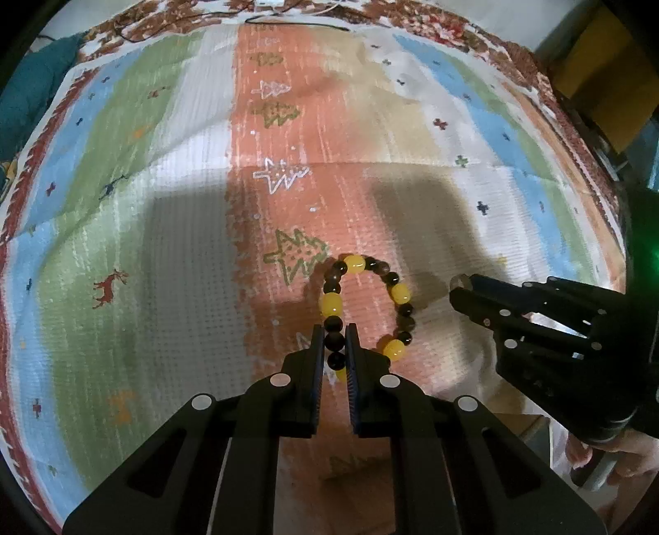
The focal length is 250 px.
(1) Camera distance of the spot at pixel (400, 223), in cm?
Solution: 19.1 cm.
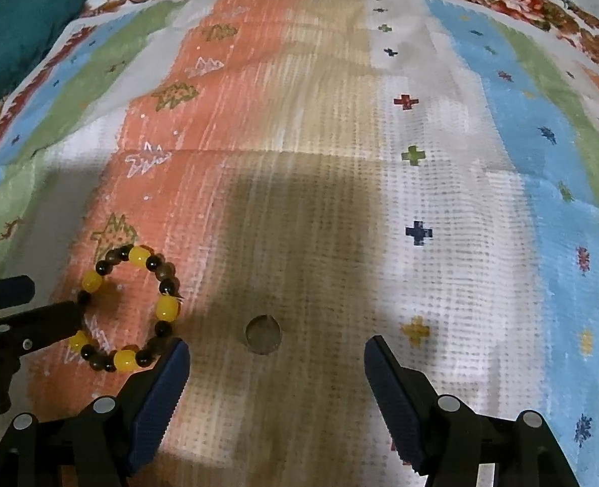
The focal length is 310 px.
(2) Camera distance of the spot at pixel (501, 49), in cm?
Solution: 29.3 cm.
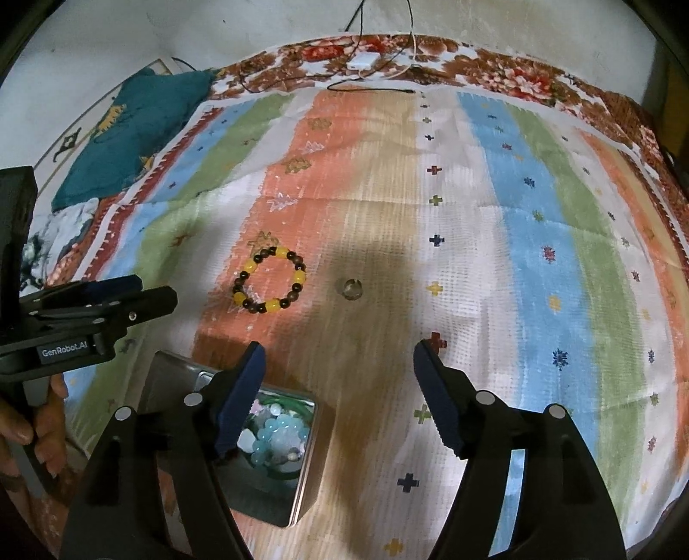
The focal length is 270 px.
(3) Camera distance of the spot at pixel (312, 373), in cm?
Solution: 21.6 cm.
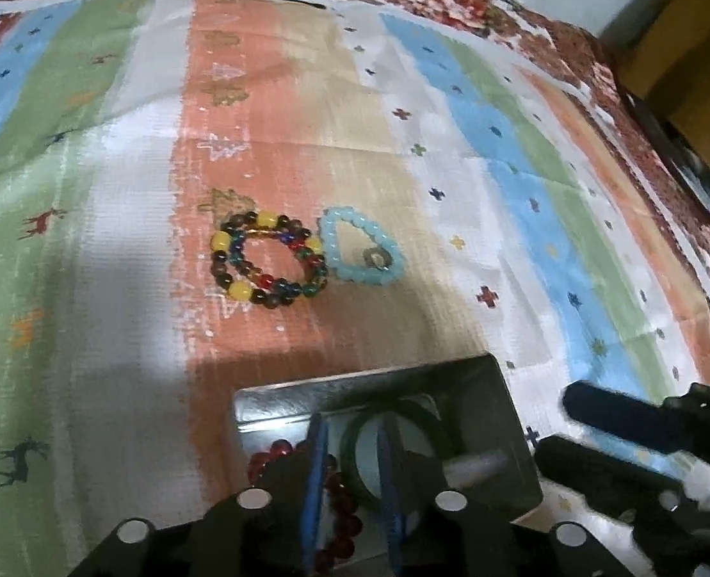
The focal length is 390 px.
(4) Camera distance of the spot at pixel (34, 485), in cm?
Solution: 13.1 cm.
